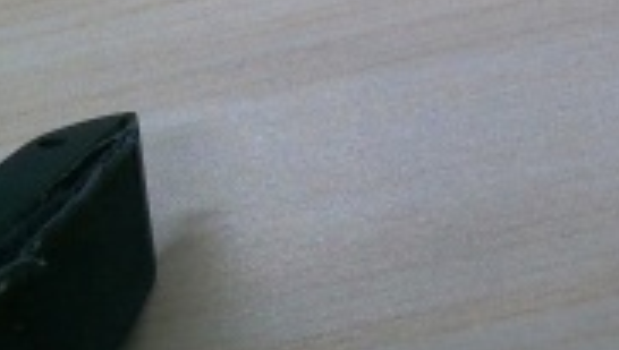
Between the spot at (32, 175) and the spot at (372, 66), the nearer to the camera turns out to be the spot at (32, 175).
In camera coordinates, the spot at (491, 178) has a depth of 10.1cm.
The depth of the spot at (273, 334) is 9.9cm.
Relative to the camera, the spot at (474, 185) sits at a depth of 10.1cm.
